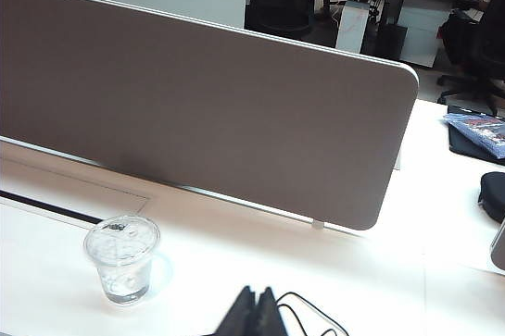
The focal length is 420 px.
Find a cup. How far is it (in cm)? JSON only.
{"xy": [119, 244], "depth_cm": 56.2}
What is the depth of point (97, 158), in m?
0.840
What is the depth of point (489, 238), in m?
0.845
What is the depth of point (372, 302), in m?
0.673
